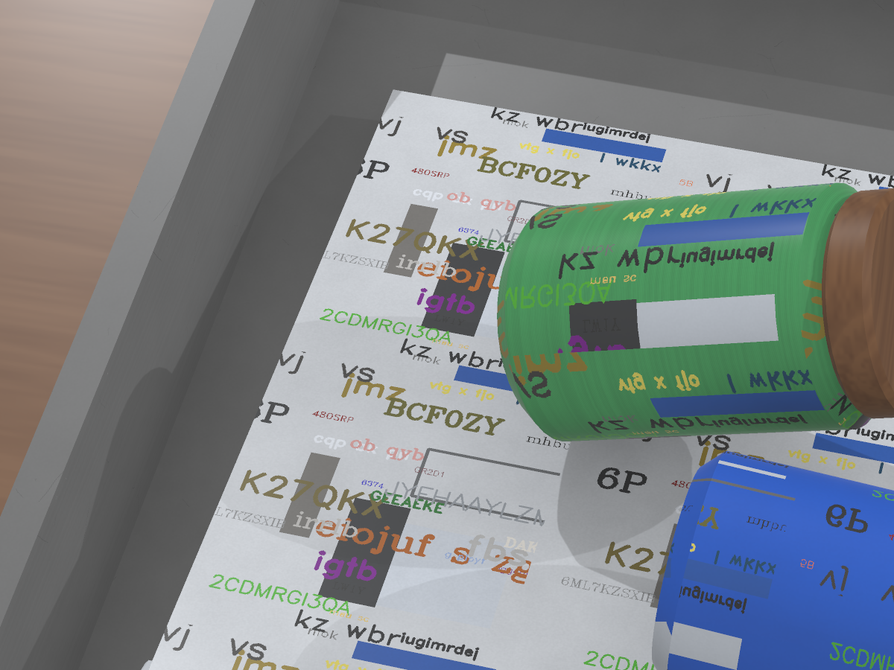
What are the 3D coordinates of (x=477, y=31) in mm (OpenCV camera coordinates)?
(11, -107, 1128)

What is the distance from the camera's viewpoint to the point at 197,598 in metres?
0.949

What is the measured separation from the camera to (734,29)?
1115 millimetres

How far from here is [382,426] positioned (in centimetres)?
99.6

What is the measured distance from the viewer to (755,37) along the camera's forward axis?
3.647 ft

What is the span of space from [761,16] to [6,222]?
10.76 inches

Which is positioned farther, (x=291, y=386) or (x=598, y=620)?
(x=291, y=386)

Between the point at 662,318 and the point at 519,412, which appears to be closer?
the point at 662,318

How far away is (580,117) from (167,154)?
157 millimetres

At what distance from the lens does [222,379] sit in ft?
3.492

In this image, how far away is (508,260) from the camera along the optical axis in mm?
956

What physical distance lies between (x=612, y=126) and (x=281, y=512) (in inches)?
8.22

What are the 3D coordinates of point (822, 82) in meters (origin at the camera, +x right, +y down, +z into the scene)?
(0.129, -0.087, 1.098)

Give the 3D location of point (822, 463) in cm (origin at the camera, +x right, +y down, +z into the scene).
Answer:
(11.6, 4.0, 98.3)

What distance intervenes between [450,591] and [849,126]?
0.799 feet

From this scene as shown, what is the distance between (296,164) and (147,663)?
0.222 meters

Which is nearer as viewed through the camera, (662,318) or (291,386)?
(662,318)

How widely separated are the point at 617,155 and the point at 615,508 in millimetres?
158

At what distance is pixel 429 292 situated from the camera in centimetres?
103.6

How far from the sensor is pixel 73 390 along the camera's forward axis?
98.4 centimetres

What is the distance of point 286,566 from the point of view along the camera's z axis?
0.957m
